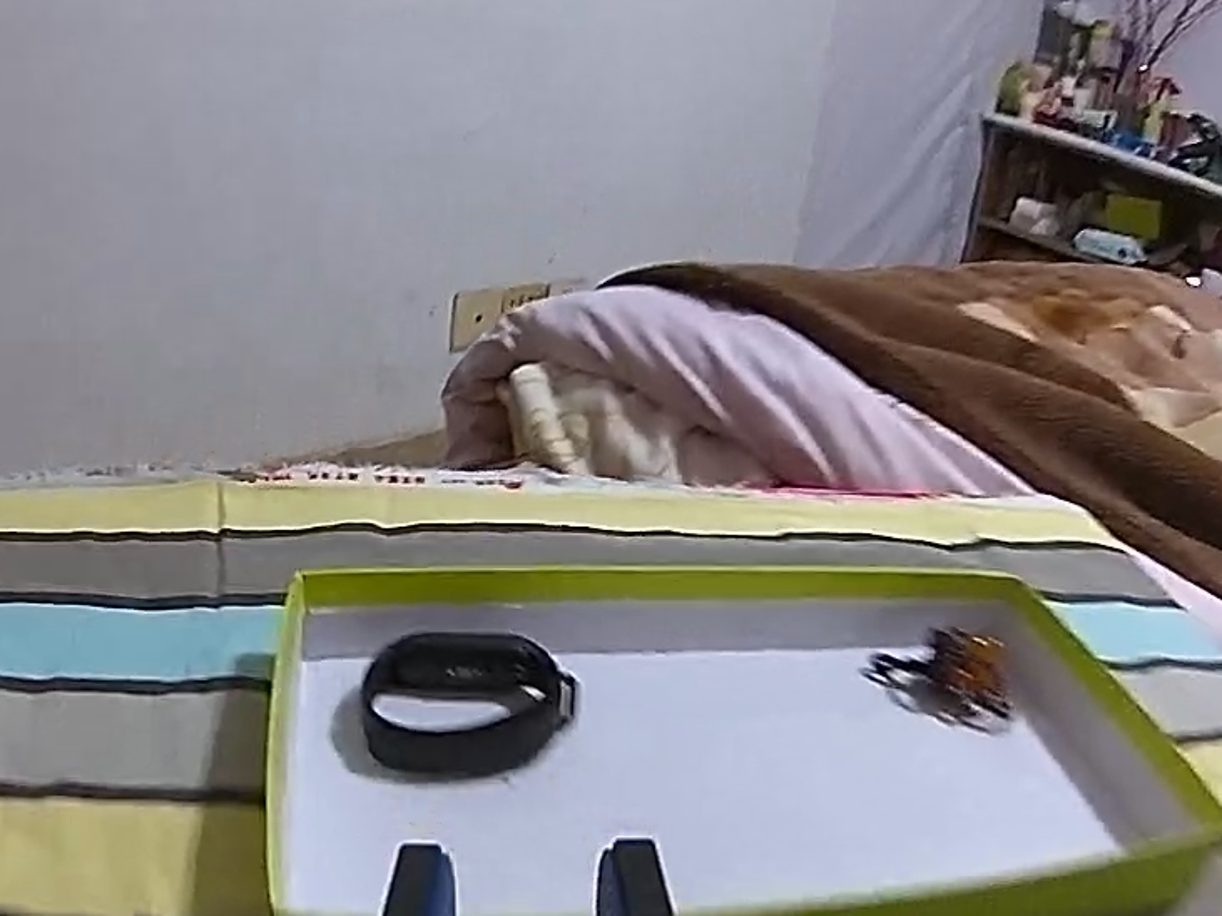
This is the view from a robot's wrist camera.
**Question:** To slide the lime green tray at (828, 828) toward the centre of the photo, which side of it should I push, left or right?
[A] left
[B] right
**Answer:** B

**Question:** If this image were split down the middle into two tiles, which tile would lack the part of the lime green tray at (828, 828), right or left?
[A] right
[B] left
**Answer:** B

